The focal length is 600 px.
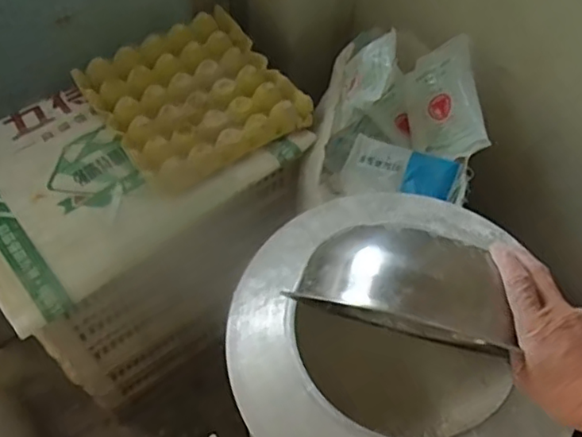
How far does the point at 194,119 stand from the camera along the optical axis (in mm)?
942

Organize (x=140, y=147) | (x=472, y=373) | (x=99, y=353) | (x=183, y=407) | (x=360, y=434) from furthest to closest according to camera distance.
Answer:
(x=183, y=407) → (x=99, y=353) → (x=140, y=147) → (x=472, y=373) → (x=360, y=434)

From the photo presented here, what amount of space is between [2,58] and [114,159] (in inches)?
9.63

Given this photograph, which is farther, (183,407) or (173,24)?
(183,407)

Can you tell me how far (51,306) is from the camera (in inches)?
32.16

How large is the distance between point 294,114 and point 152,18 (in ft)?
1.05

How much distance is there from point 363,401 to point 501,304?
34.8cm

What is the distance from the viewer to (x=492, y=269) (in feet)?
1.53

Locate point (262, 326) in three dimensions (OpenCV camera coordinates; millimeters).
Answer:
(-29, 111, 621)

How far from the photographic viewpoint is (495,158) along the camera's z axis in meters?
1.04

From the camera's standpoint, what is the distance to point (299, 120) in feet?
3.19

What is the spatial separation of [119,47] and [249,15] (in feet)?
0.86

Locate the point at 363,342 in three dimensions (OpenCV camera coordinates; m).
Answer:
(0.093, 0.158, 0.772)

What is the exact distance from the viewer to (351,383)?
0.76 meters

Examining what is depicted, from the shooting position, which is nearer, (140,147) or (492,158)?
(140,147)

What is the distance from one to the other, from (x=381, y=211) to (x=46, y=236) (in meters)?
0.48

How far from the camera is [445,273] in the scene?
455 mm

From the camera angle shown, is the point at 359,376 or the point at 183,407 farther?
the point at 183,407

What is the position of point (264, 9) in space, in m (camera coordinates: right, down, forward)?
(-0.052, -0.400, 1.154)

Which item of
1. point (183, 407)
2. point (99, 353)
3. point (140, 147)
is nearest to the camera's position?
point (140, 147)

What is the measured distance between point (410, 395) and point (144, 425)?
2.349 ft

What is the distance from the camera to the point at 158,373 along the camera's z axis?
3.839 ft

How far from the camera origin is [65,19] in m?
0.98
